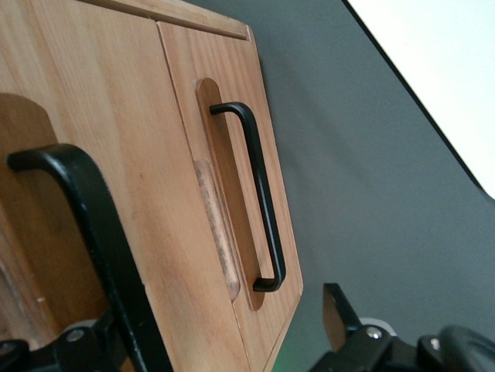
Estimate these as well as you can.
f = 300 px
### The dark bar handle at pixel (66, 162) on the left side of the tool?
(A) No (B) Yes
(B)

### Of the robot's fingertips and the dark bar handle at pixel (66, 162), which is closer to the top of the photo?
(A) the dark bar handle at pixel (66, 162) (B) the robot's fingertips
(A)

